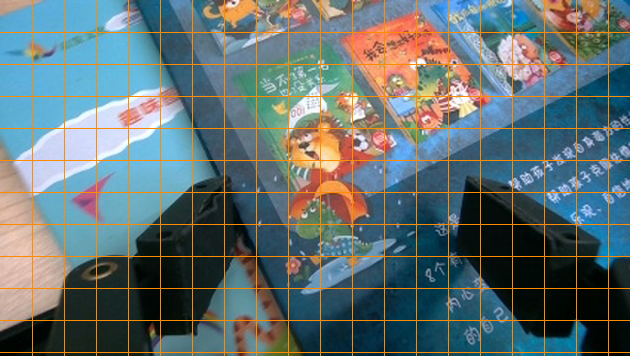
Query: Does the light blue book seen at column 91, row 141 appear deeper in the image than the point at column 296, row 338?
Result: Yes.
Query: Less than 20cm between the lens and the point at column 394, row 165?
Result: Yes.
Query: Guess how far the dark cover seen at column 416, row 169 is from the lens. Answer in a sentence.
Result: The dark cover seen at column 416, row 169 lies at roughly 9.9cm from the camera.
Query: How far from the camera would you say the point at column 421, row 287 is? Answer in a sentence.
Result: Measured from the camera, the point at column 421, row 287 is 8.7cm away.
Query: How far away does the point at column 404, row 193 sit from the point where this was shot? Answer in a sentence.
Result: Looking through the camera, the point at column 404, row 193 is about 9.6cm away.
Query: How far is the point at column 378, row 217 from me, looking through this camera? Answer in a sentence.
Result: Looking through the camera, the point at column 378, row 217 is about 9.2cm away.
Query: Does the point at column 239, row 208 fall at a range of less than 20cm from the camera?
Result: Yes.
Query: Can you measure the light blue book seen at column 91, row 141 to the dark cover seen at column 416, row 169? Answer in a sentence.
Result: The distance separating the light blue book seen at column 91, row 141 and the dark cover seen at column 416, row 169 is roughly 10.8cm.
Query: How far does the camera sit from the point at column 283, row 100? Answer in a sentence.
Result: Looking through the camera, the point at column 283, row 100 is about 10.4cm away.
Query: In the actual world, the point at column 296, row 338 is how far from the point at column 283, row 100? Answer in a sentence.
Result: The estimated distance from the point at column 283, row 100 to the point at column 296, row 338 is 7.0cm.
